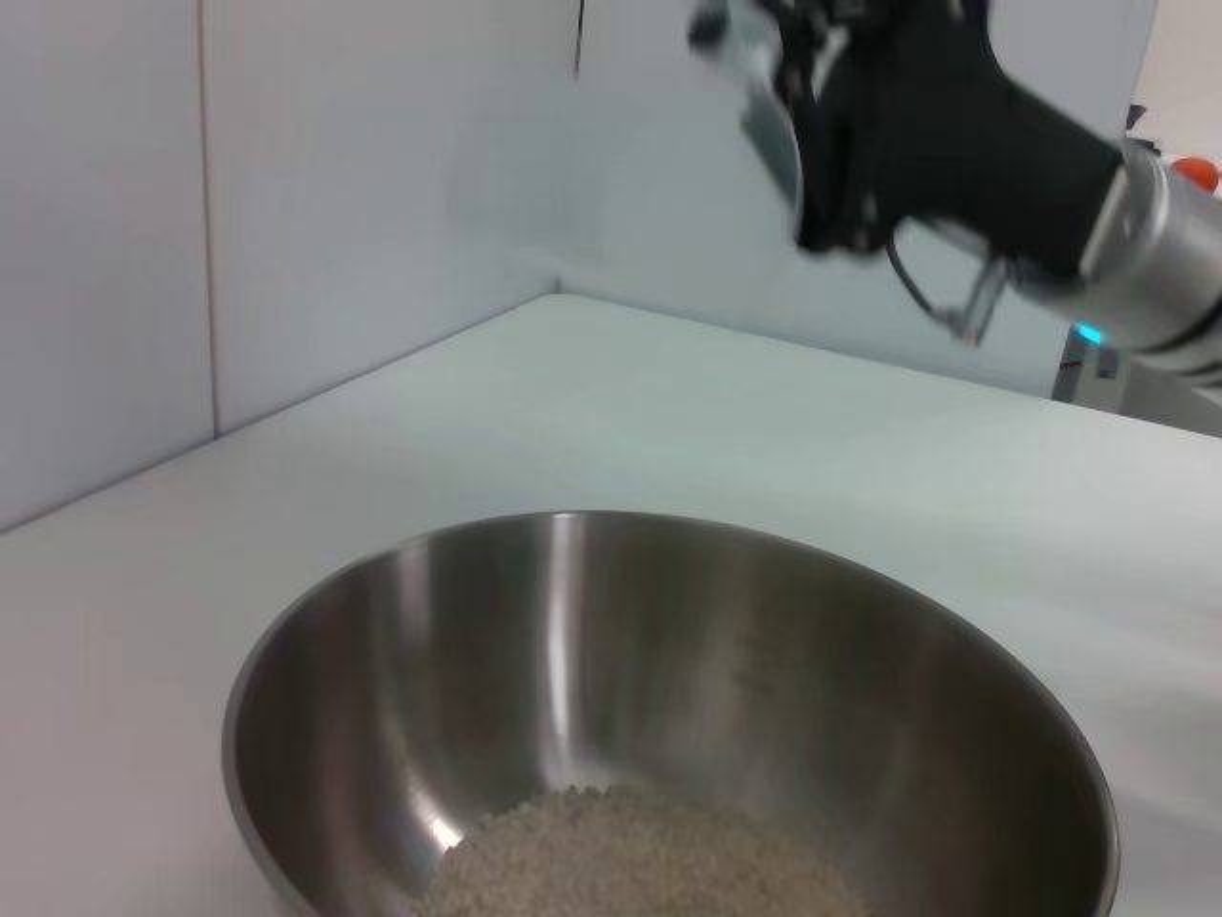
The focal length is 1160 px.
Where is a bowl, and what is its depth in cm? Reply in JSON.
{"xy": [485, 667], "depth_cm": 39.0}
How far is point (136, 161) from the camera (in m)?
0.54
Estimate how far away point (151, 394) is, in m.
0.59
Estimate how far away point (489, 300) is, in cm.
88.8
